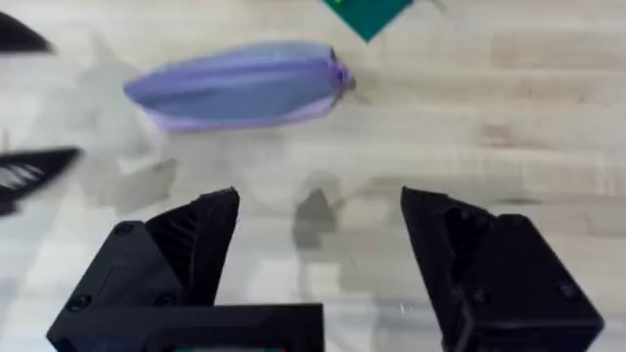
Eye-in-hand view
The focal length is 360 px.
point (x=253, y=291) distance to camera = 15.5 inches
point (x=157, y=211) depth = 16.3 inches
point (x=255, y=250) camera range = 15.7 inches
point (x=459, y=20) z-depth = 16.1 inches
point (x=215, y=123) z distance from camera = 16.1 inches
